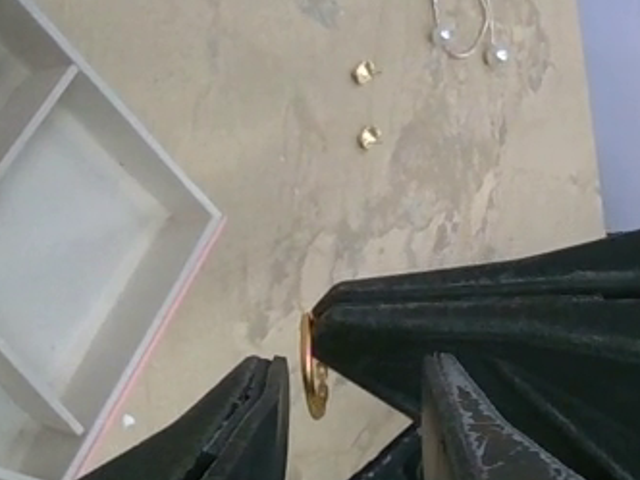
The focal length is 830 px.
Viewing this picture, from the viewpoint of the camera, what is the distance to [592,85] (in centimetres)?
72.7

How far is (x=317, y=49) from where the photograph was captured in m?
0.430

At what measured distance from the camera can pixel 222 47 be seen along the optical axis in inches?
14.92

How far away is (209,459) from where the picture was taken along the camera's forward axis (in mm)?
94

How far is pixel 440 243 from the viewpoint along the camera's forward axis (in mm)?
520

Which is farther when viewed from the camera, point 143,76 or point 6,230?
point 143,76

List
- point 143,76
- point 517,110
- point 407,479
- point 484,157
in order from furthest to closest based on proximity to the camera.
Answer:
point 517,110 > point 484,157 > point 407,479 > point 143,76

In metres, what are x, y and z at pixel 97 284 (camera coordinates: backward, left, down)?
(-0.321, 0.083, 0.017)

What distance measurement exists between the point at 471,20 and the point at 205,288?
29.3 centimetres

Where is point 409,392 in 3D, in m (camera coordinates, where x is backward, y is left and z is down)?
(-0.164, -0.018, 0.030)

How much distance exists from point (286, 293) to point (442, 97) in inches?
7.40

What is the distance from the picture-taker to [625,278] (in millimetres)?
151

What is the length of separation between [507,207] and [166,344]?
1.044ft

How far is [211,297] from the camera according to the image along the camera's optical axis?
1.227ft

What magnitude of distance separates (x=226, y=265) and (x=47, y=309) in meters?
0.096

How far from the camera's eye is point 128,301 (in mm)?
325

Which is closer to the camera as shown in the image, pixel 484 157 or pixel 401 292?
pixel 401 292

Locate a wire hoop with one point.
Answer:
[463,6]
